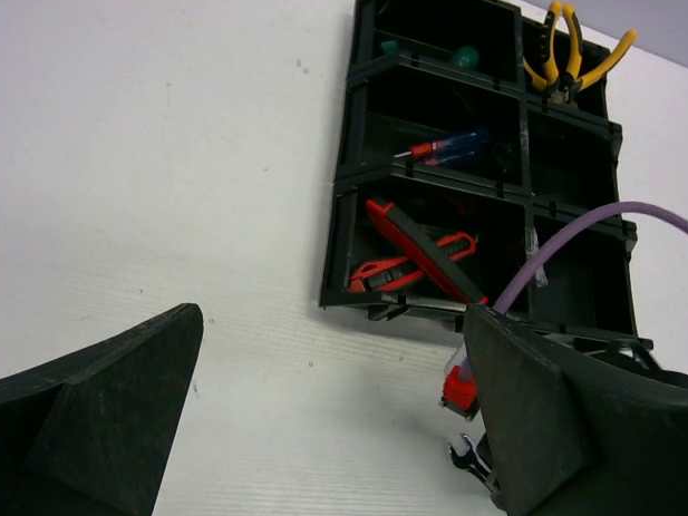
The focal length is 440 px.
**Question:** Camera distance of the surface at column 268, row 52 in centimetres? Use a full sentence.
**Answer:** The distance from the camera to the surface at column 268, row 52 is 46.1 centimeters.

**Question:** Tell me how far into the scene the surface at column 639, row 19 sits, measured from the camera. (in centimetres) Use a full sentence.
**Answer:** The scene depth at the surface at column 639, row 19 is 62.7 centimeters.

**Question:** The surface at column 48, row 350 vs the surface at column 206, row 155: is the first one farther from the camera? Yes or no?
**Answer:** No.

**Question:** What's the range from the camera to the surface at column 533, row 456 in centimetres? Use a full sentence.
**Answer:** Measured from the camera, the surface at column 533, row 456 is 9.4 centimeters away.

**Question:** The surface at column 679, row 26 or the surface at column 549, row 293: which one is nearer the camera? Use a full sentence.
**Answer:** Of the surface at column 679, row 26 and the surface at column 549, row 293, the one in front from the camera's view is the surface at column 549, row 293.

